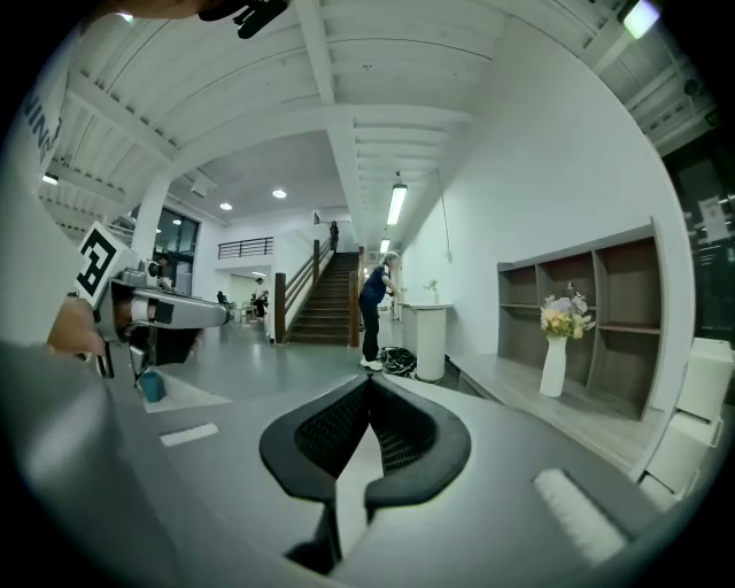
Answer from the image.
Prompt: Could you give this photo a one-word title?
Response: Lobby

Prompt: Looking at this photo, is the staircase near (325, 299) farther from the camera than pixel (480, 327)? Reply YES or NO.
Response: YES

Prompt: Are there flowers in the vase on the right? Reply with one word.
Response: Yes

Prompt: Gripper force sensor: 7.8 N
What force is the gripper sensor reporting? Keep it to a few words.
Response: 7.8 N

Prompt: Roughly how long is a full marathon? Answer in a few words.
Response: About 42.2 kilometres

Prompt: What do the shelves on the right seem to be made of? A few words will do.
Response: Wood or wood-look board

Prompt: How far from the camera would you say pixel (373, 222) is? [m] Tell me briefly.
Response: 3.76 metres, roughly.

